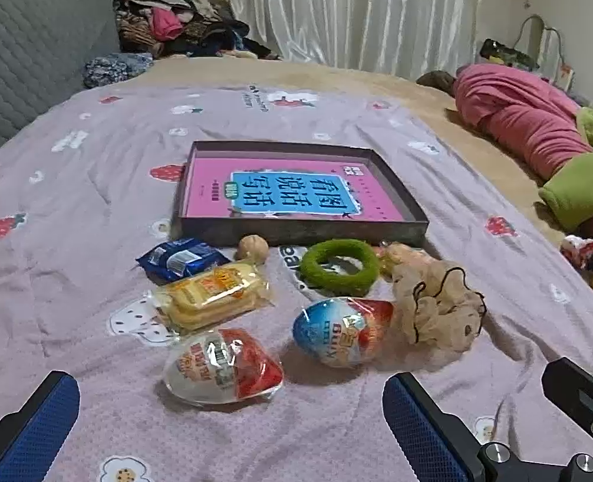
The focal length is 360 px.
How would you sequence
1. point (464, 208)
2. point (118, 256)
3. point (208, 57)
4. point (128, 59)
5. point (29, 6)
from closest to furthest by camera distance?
point (118, 256)
point (464, 208)
point (29, 6)
point (128, 59)
point (208, 57)

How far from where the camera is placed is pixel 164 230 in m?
0.40

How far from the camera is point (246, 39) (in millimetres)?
2102

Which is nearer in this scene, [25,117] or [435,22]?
[25,117]

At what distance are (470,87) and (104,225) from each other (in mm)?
1089

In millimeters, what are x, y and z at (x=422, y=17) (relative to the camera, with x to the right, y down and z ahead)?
(1131, -1864, 2517)

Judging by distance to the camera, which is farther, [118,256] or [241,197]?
[241,197]

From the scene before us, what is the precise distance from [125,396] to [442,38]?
3409 millimetres

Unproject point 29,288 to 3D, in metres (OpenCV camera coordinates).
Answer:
(-0.257, 0.043, 0.283)

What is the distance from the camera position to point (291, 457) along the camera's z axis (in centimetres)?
20.3

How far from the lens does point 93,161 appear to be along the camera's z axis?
0.52 meters

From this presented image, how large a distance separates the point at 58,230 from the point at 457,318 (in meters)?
0.43

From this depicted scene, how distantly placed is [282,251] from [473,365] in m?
0.24

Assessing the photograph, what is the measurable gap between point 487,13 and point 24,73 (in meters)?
3.55

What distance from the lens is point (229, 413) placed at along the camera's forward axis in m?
0.22

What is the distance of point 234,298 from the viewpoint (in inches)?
11.84

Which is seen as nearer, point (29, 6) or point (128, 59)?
point (29, 6)

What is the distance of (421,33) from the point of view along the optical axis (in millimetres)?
2603

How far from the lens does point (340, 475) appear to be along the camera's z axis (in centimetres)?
19.6

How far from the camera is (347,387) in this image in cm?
25.5

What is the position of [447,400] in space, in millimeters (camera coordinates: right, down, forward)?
(123, 120, 249)

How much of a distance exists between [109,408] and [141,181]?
1.195 ft

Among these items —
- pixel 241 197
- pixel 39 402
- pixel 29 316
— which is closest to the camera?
pixel 39 402
